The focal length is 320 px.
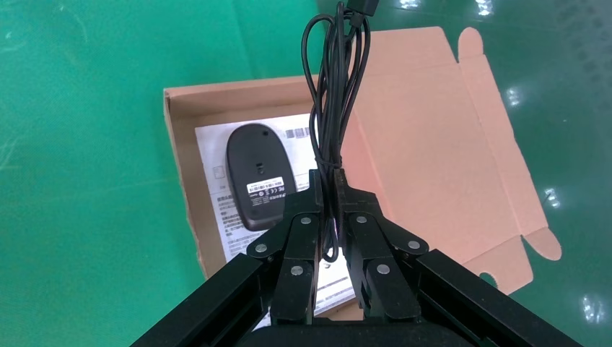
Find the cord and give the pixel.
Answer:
[338, 87]

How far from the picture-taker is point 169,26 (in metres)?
0.32

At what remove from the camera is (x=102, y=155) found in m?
0.27

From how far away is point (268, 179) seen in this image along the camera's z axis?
0.956ft

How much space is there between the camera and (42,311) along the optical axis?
0.744 ft

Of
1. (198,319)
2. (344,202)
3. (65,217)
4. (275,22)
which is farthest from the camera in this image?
(275,22)

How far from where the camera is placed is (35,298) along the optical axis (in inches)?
8.92

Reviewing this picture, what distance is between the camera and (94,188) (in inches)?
10.14

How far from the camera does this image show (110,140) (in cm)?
27.0

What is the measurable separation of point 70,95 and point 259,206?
187mm

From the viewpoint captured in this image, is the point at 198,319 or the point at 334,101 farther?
the point at 334,101

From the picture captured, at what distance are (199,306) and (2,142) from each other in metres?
0.27

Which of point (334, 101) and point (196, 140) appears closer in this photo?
point (334, 101)

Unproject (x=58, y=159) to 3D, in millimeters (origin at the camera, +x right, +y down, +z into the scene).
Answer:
(-202, -14, 252)

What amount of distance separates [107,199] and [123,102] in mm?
89

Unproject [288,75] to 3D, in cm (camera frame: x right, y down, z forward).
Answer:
(-2.2, -11.4, 35.3)

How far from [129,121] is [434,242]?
1.018ft

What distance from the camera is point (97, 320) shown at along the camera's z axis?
24.0cm
